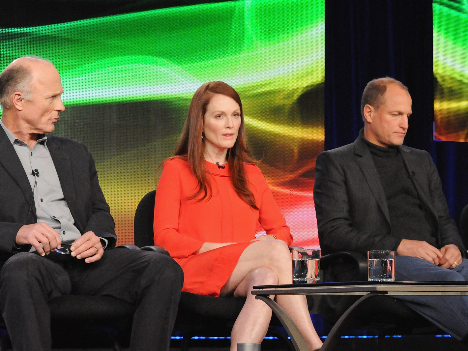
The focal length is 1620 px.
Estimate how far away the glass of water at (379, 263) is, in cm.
477.0
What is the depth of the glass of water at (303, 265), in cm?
502.3
